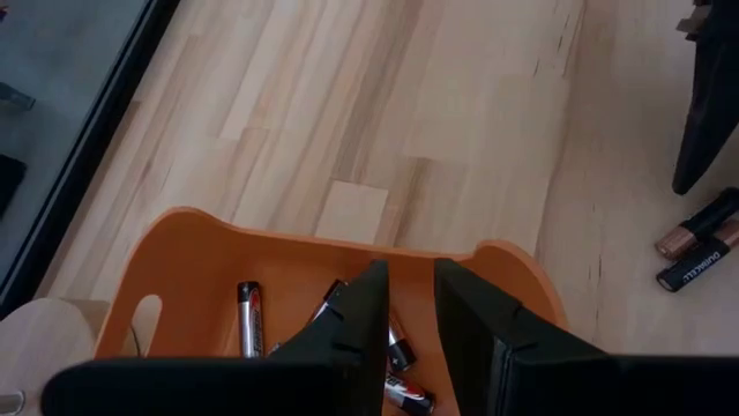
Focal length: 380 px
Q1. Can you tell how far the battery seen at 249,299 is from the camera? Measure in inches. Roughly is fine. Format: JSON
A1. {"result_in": 9}

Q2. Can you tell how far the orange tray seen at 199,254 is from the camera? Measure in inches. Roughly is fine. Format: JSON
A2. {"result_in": 8}

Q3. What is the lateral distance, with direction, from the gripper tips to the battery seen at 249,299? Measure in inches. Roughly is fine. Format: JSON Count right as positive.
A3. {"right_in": -3}

